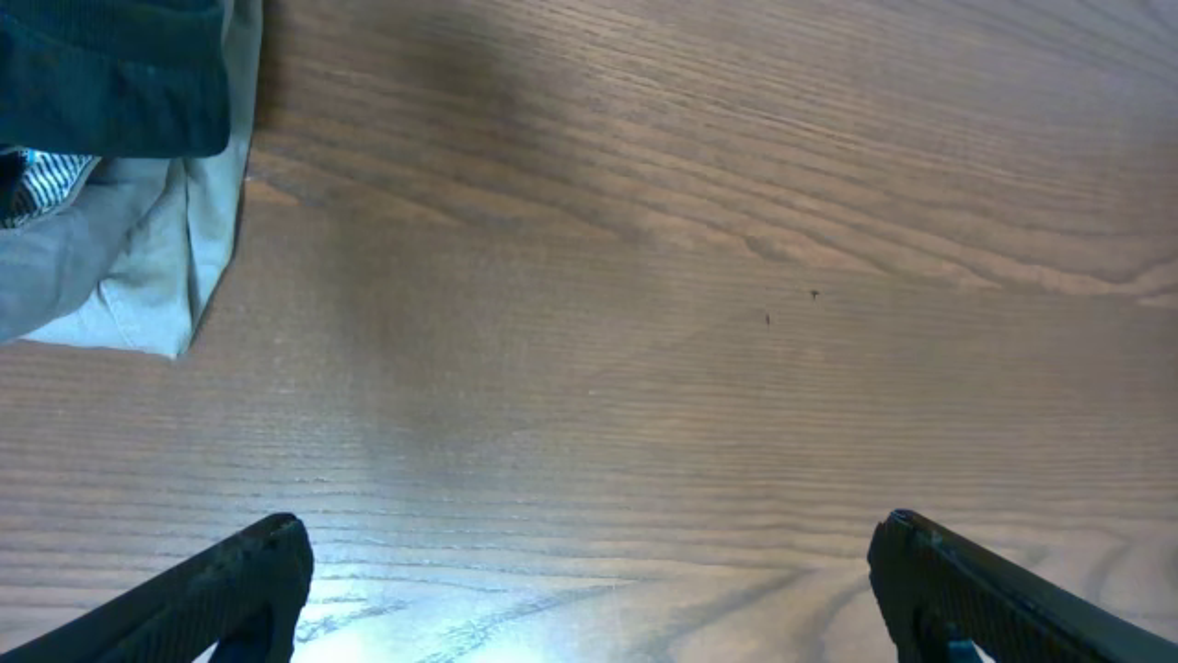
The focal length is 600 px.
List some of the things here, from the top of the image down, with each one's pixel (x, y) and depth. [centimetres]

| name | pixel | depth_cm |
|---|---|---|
| dark green cloth | [102, 78] | 18.4 |
| striped cloth | [46, 183] | 18.4 |
| light gray cloth | [162, 231] | 23.8 |

